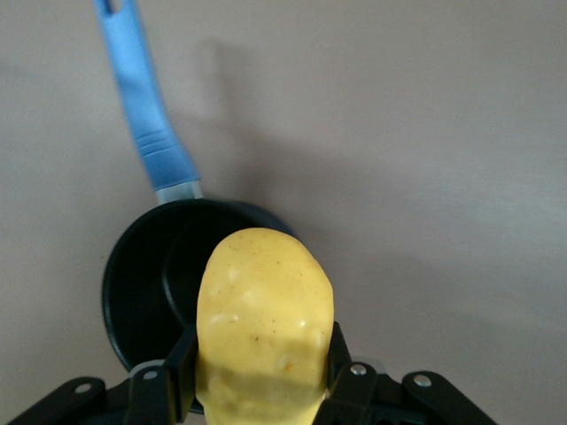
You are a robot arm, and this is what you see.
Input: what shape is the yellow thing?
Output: it's a rounded, elongated oval.
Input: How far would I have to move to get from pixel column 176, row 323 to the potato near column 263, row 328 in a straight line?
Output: 24.4cm
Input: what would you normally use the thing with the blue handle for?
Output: cooking or heating food
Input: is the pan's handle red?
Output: no, it's blue
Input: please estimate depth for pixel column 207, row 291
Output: 13.0cm
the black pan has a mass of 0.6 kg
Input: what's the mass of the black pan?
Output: 0.6 kg
